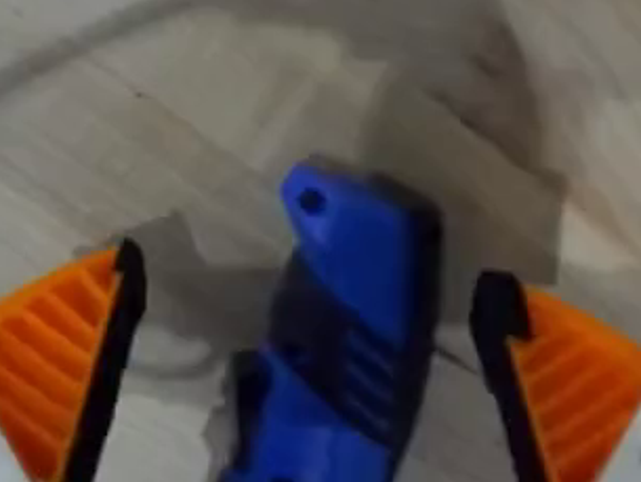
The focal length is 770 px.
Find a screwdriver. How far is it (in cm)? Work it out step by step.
Position in the image: (343, 375)
Endpoints: (238, 381), (415, 420)
Size in pixels = √((415 − 238)² + (420 − 381)²) = 181 px
True size ≈ 5.0 cm
Distance from the camera = focal length × true size ÷ size in pixels = 770 × 5.0 ÷ 181 = 21.3 cm
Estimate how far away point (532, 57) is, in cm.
20.8
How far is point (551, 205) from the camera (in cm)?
22.1
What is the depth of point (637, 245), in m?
0.226
